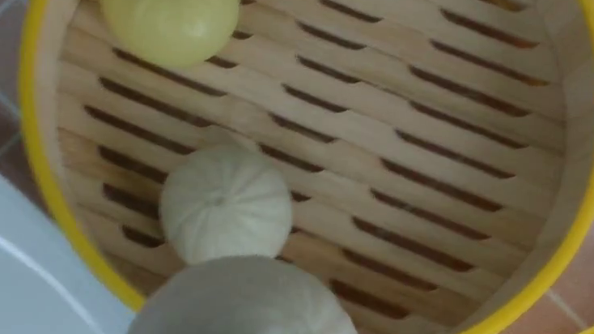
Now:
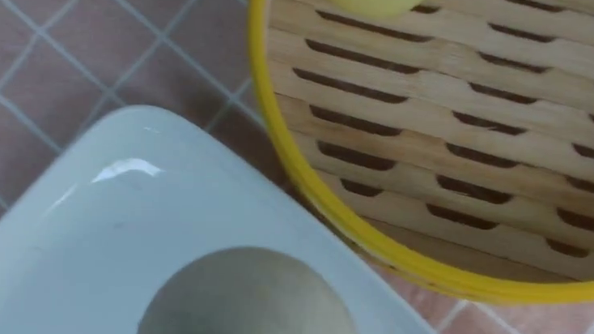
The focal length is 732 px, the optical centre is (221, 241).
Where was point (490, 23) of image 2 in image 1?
[286, 86]
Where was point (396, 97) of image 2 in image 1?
[185, 149]
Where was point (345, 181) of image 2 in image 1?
[127, 228]
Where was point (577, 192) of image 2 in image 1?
[350, 265]
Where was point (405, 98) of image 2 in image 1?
[194, 151]
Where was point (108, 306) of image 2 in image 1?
out of view
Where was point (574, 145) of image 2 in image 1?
[354, 218]
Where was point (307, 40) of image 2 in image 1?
[102, 78]
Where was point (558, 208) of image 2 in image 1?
[332, 279]
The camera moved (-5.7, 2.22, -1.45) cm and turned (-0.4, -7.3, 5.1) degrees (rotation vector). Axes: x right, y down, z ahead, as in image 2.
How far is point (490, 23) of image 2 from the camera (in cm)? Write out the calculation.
Match in image 1: (286, 86)
Lens distortion: small
Without the rotation = (286, 86) rotated by (0.4, 7.3, -5.1) degrees = (367, 68)
Disparity in x = 367 - 490 = -123 px
Pixels from centre = 367 - 221 = 146 px
Depth = (focal length * move right - pixels from centre * move ahead) / disparity = (732 * (-5.7) - 146 * (-1.45)) / (-123) = (-4172.4 - (-211.7)) / (-123) = -3960.7 / (-123) = 32.2 cm
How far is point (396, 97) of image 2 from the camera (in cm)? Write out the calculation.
Match in image 1: (185, 149)
Lens distortion: small
Without the rotation = (185, 149) rotated by (0.4, 7.3, -5.1) degrees = (270, 143)
Disparity in x = 270 - 396 = -126 px
Pixels from centre = 270 - 221 = 49 px
Depth = (focal length * move right - pixels from centre * move ahead) / disparity = (732 * (-5.7) - 49 * (-1.45)) / (-126) = (-4172.4 - (-71.05)) / (-126) = -4101.35 / (-126) = 32.6 cm
